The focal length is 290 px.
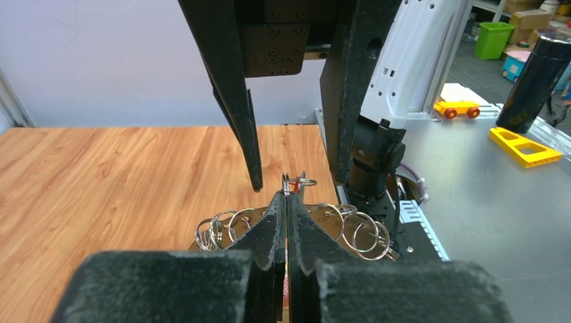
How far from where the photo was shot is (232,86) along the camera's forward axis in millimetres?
138

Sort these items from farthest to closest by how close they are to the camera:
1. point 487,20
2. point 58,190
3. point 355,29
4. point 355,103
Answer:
point 487,20, point 58,190, point 355,103, point 355,29

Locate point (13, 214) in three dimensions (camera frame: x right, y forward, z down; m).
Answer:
(-0.437, 0.455, 0.079)

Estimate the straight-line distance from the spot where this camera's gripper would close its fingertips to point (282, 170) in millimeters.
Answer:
408

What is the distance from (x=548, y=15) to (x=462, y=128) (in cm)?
394.7

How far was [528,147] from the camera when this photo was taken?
624mm

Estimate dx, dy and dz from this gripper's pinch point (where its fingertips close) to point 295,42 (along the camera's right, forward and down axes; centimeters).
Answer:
(0.4, 1.3, -8.6)

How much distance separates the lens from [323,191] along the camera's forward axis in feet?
1.69

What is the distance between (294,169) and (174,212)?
22.8 cm

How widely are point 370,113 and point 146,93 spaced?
0.56 metres

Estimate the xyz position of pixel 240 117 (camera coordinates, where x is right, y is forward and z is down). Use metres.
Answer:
(-0.026, 0.147, -0.024)

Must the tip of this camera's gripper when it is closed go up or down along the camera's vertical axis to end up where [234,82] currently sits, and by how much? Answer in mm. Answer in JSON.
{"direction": "up", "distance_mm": 56}

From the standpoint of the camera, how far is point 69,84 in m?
0.67

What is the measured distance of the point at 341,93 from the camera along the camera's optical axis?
149 mm

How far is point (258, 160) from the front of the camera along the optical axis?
162 mm

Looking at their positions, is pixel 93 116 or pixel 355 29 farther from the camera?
pixel 93 116

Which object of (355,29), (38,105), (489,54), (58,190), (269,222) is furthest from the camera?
(489,54)

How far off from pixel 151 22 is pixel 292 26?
1.942ft

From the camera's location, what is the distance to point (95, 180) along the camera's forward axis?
1.716ft

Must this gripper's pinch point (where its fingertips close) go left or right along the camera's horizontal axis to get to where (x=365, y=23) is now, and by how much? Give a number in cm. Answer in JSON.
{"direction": "right", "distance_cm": 3.5}

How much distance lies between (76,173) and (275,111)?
1.467 feet

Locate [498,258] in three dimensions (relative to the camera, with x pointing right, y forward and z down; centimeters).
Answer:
(29.6, 41.0, 13.5)

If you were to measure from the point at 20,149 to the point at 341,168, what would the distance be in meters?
0.72

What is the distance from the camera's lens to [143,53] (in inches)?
25.43

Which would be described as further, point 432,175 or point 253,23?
point 432,175

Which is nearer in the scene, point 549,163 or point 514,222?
point 514,222

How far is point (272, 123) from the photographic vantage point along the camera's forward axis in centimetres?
77.3
